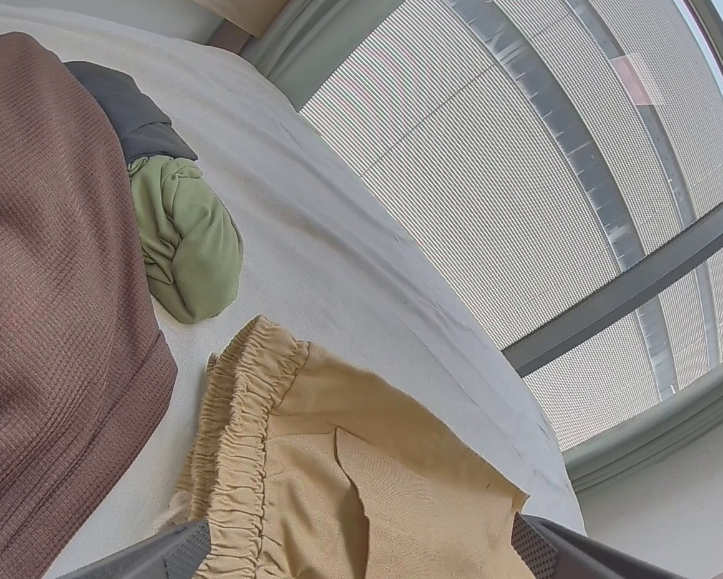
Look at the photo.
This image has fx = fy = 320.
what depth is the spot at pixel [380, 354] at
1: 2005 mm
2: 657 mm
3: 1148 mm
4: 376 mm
4
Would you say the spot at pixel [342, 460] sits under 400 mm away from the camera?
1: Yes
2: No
1
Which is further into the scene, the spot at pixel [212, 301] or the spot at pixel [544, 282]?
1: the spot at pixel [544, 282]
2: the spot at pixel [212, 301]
1
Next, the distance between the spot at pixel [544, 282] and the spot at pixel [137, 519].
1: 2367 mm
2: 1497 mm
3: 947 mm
2
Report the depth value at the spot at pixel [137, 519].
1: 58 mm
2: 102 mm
2
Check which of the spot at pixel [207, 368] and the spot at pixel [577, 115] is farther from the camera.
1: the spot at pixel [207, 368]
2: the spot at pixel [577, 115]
2
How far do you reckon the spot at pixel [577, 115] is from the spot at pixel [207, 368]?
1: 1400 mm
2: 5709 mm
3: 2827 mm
1
